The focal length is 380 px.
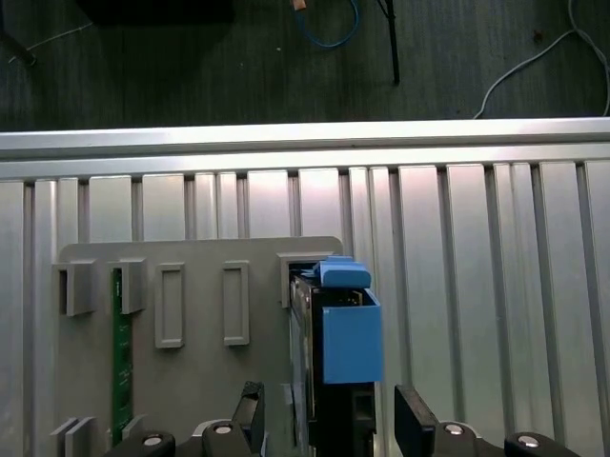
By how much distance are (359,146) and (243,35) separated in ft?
3.37

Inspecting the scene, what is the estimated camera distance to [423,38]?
1191 millimetres

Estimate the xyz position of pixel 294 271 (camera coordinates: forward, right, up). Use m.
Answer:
(0.268, -0.008, -0.027)

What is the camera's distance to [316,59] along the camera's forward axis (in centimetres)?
115.8

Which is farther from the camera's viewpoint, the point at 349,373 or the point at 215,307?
the point at 215,307

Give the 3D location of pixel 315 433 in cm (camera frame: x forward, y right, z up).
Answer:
(13.0, 0.3, -7.0)

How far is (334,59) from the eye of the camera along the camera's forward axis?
1.16m

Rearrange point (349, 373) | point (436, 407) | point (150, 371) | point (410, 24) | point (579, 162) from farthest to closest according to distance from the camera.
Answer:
1. point (410, 24)
2. point (579, 162)
3. point (436, 407)
4. point (150, 371)
5. point (349, 373)

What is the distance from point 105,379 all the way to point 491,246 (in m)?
0.31

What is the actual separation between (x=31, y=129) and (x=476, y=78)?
136.1 cm

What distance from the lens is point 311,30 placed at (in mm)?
1164

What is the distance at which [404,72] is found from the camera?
1.18 metres

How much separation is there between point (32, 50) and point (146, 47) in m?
0.33

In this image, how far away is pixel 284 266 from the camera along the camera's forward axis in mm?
269

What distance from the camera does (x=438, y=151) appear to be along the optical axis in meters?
0.30

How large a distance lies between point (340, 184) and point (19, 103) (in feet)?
4.00

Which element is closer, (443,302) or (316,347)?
(316,347)

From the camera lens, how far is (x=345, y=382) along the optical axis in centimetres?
12.8

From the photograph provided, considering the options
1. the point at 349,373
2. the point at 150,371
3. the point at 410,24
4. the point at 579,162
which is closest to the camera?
the point at 349,373

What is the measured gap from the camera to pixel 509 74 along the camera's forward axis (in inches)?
47.44

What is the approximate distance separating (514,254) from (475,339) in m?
0.07

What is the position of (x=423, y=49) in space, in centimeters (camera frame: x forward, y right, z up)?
(118.8, 37.5, 58.3)

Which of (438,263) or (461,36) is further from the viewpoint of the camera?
(461,36)
